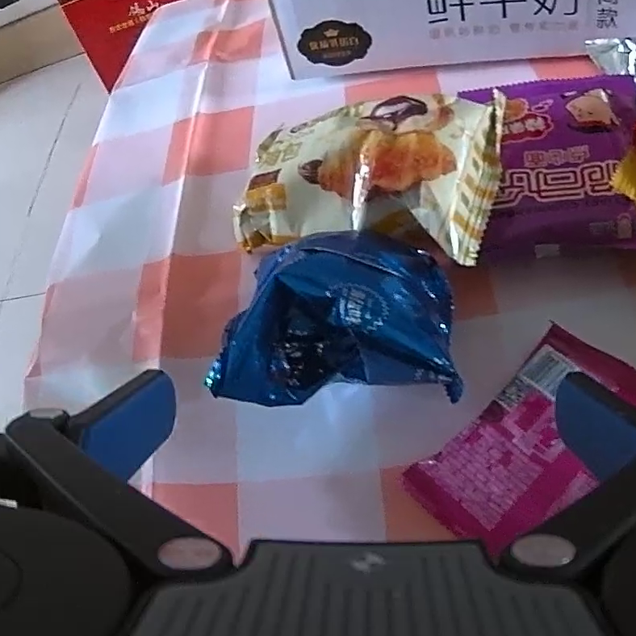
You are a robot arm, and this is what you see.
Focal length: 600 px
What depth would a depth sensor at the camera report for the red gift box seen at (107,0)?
66.7 centimetres
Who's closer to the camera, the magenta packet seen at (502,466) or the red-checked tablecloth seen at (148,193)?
the magenta packet
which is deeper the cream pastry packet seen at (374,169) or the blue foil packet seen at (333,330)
the cream pastry packet
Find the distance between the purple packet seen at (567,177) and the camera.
23.7 centimetres
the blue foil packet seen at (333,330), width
5.2 centimetres
